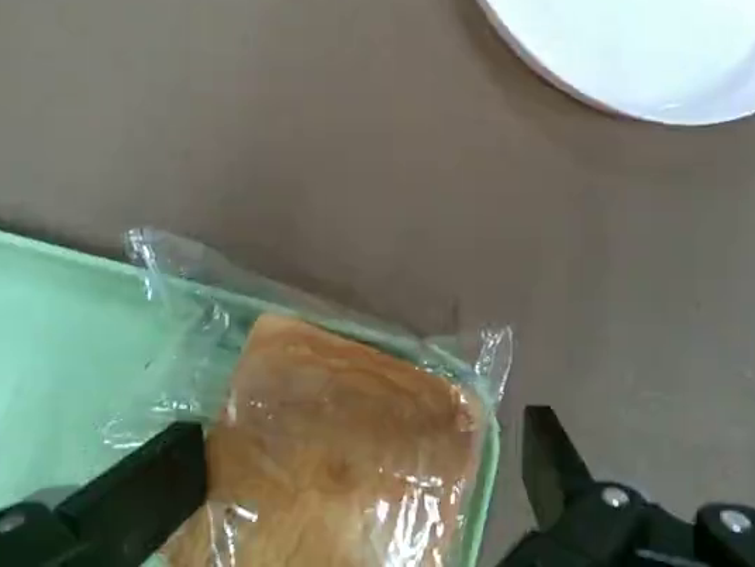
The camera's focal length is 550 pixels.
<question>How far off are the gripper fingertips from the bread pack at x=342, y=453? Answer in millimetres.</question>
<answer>about 17 mm</answer>
